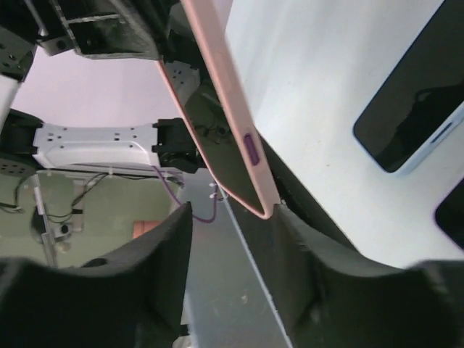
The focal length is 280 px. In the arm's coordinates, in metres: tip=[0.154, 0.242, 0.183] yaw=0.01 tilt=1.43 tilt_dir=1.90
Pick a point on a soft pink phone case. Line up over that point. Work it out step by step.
Soft pink phone case: pixel (208, 30)
Spot straight below the gripper: (431, 226)
Offset right in the picture: about 0.052 m (measured parallel to the ground, though from here the point appears left of the landing spot)
Offset up in the picture: about 0.057 m
Picture right, in the arm's axes = (cos(yaw), sin(yaw)) = (cos(0.01), sin(0.01)) = (1.000, 0.010)
Picture up, in the arm's axes = (-sin(yaw), cos(yaw)) = (-0.010, 1.000)
Move = offset right * picture right + offset up * picture up = 0.052 * (1.000, 0.010) + 0.057 * (-0.010, 1.000) = (0.051, 0.058) m
New position = tip + move = (0.154, 0.242) + (0.051, 0.058) = (0.205, 0.300) m
Distance to move = sqrt(0.051^2 + 0.058^2) = 0.077 m
Lined up before moving (within 0.02 m)? 0.077 >= 0.02, so no
